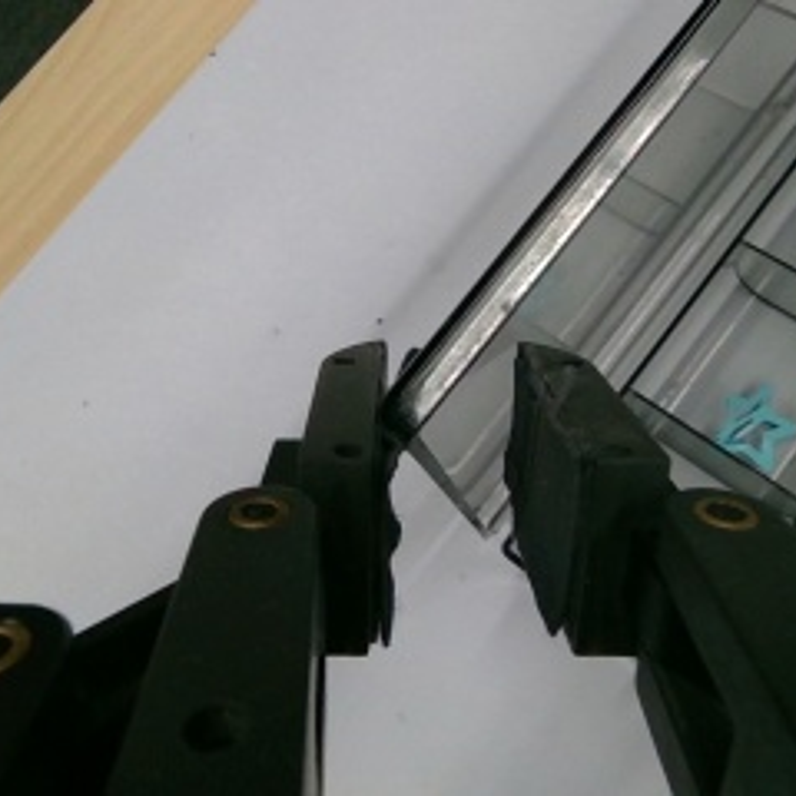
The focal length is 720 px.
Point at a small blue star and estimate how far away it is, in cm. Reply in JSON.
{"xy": [754, 426], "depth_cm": 22.3}
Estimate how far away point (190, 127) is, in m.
0.302
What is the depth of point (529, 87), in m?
0.277
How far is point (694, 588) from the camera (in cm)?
6.9
